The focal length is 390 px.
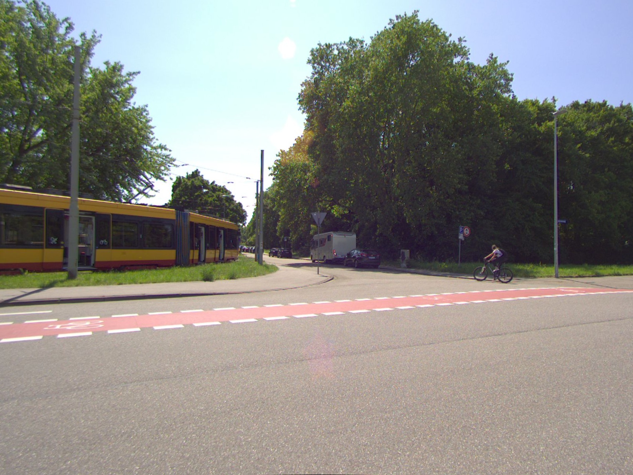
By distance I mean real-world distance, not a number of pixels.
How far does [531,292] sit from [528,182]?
24341 millimetres

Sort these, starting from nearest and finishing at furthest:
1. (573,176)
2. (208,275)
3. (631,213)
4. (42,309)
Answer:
1. (42,309)
2. (208,275)
3. (573,176)
4. (631,213)

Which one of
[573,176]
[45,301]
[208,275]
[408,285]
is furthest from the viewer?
[573,176]

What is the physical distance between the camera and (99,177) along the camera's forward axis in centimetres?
3166

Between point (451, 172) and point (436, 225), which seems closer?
point (451, 172)

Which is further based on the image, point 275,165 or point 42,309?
point 275,165

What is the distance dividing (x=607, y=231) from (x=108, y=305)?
40.2 metres

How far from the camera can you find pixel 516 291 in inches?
512

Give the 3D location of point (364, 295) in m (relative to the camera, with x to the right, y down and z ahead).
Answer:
(1.38, 1.63, 11.26)

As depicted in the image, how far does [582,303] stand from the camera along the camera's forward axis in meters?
10.3

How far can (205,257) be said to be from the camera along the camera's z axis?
2567cm

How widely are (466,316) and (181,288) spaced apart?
8.37m

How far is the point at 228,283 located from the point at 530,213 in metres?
29.2

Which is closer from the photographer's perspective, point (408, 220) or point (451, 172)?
point (451, 172)

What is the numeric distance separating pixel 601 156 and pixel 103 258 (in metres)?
41.4

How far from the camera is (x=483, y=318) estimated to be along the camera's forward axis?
7887mm

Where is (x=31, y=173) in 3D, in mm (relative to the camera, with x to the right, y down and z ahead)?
(-22257, -4763, 30716)

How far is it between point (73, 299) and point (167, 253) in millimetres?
10753

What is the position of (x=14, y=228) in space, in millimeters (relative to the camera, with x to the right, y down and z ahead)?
(-13032, -380, 16944)

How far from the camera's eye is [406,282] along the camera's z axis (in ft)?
51.2

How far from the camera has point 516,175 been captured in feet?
110

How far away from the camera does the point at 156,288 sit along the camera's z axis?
39.1 ft

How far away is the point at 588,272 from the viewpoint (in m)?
21.8
